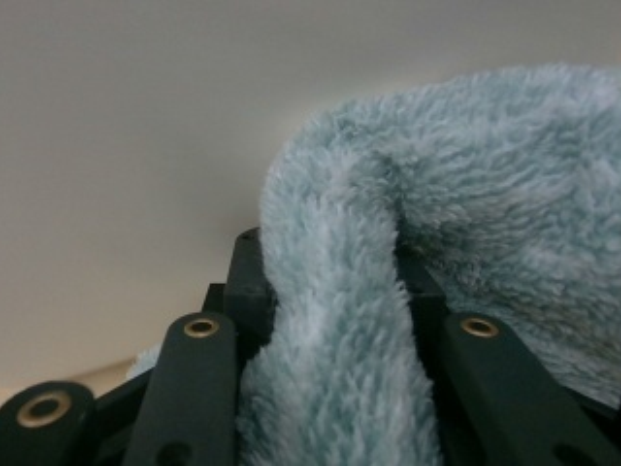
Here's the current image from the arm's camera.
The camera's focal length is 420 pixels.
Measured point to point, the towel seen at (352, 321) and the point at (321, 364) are 0.008 meters apart.
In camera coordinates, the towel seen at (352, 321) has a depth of 0.066 meters.
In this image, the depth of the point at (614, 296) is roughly 0.080 meters.
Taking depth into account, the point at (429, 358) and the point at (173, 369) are 0.044 meters apart.
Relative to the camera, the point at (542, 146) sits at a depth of 0.080 meters.
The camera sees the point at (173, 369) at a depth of 0.059 meters.
